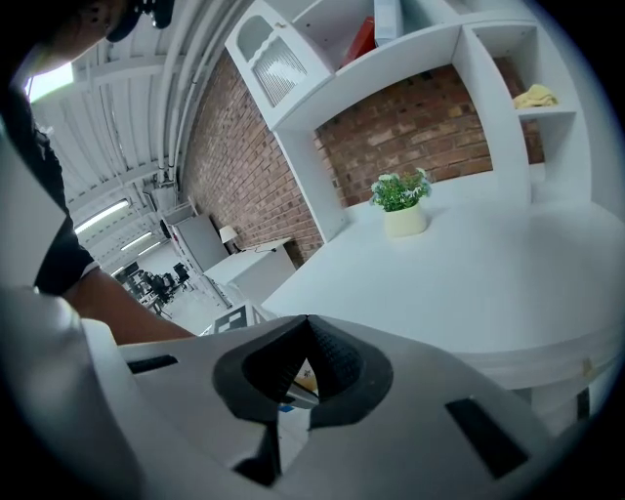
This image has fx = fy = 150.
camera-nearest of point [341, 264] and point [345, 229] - point [341, 264]
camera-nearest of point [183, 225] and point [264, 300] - point [264, 300]
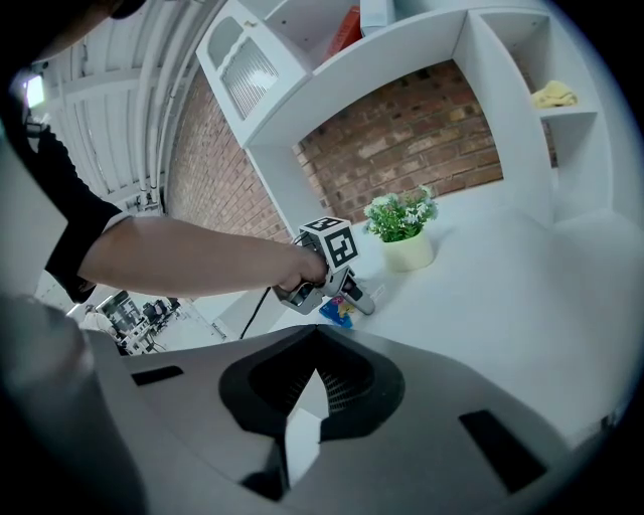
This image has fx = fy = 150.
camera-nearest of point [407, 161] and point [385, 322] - point [385, 322]
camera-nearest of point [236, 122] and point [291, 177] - point [236, 122]
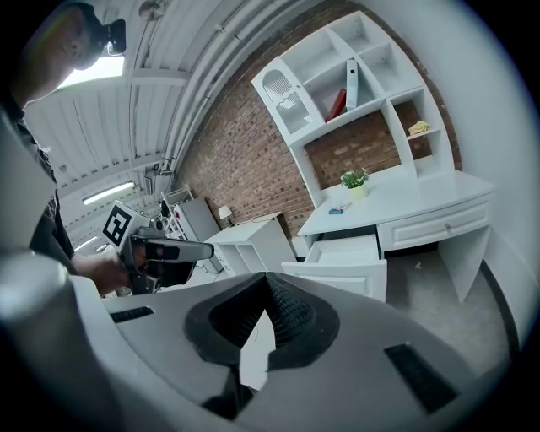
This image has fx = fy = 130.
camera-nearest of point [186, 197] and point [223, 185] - point [223, 185]
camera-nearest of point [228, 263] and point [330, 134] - point [330, 134]
